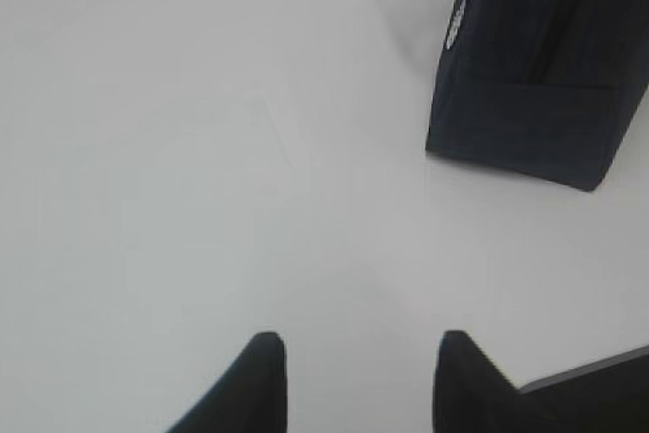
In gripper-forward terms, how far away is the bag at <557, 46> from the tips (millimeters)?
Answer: 251
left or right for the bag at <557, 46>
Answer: right
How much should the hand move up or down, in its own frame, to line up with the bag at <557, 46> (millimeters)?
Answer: 34 up
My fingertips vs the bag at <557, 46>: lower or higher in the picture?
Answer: lower
